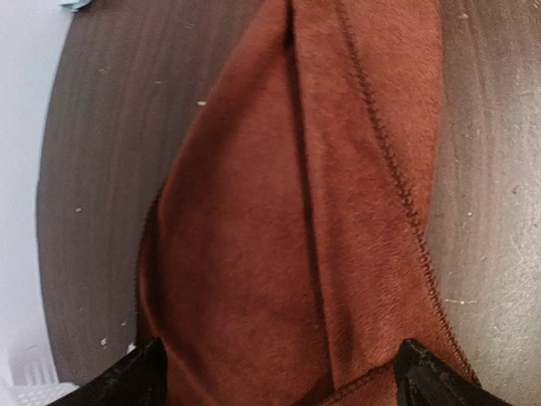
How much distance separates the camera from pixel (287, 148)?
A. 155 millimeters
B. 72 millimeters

A

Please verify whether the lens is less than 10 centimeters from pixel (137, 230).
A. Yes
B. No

B

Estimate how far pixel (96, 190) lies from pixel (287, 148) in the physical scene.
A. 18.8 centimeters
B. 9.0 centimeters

A

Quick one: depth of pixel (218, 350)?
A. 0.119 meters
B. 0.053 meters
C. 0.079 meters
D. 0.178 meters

D

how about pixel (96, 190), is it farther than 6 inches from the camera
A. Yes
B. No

A

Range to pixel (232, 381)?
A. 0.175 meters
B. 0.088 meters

A

